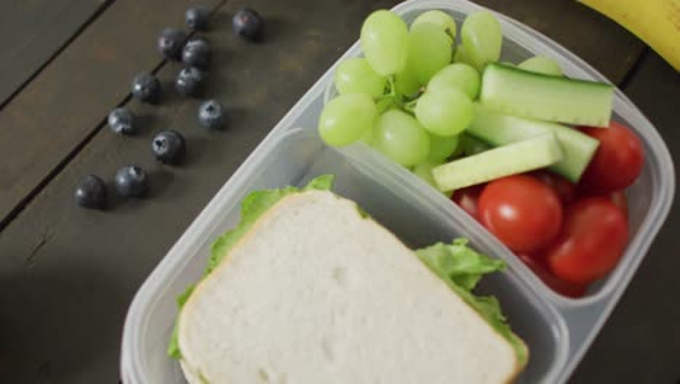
Roughly how long would you say the cucumber slice with green skin at column 545, row 96 is, in millimetres? Roughly is fine. Reply in plain English. Answer: Tip to tip, the cucumber slice with green skin at column 545, row 96 measures about 48 mm.
the cucumber slice with green skin at column 545, row 96 how wide
Answer in millimetres. Roughly is fine. Reply in plain English. Answer: For the cucumber slice with green skin at column 545, row 96, the width is 16 mm.
Estimate the green grape at column 385, row 42's real width, not how big it looks in the image. Answer in millimetres. Roughly is fine. Reply in plain English. Answer: The true width of the green grape at column 385, row 42 is 17 mm.
To grasp the bunch of green grapes, what opening width is needed, in millimetres? Roughly is fine. Reply in plain English. Answer: From the image, the width of the bunch of green grapes is estimated at 60 mm.
Would you mind estimating how wide the cherry tomato at column 589, row 242 is, in millimetres? Roughly is fine. Reply in plain English. Answer: From the image, the width of the cherry tomato at column 589, row 242 is estimated at 32 mm.
